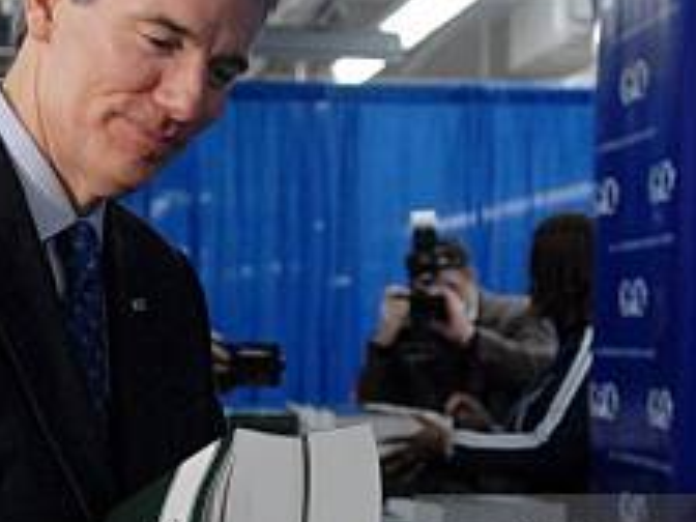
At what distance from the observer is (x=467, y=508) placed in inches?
103

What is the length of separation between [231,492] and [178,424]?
0.35 meters

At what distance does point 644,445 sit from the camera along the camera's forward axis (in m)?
3.34

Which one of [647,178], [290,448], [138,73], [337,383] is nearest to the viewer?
[290,448]

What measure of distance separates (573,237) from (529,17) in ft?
20.7

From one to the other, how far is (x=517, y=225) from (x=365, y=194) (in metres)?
0.80

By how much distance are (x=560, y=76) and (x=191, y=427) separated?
989 cm

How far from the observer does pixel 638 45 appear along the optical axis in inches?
138

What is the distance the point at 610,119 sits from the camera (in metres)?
3.64

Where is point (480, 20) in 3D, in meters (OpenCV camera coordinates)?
(0.80, -1.46, 10.94)

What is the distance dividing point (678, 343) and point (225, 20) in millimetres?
2085

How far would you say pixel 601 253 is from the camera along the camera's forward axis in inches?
144

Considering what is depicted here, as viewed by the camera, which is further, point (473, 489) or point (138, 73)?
point (473, 489)

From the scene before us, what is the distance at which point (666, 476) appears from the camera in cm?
317

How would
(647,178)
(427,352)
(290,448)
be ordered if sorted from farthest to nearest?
(427,352) > (647,178) > (290,448)

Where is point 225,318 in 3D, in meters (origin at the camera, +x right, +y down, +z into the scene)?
(-0.59, 0.28, 8.44)

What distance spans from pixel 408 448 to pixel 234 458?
8.55 feet

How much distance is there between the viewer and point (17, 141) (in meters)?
1.19

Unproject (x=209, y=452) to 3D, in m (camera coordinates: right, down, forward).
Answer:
(-0.07, 0.10, 0.91)

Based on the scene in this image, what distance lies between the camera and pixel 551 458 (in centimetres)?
378

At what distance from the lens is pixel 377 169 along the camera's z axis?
8.53m

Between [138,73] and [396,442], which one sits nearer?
[138,73]

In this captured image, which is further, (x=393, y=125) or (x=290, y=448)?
(x=393, y=125)
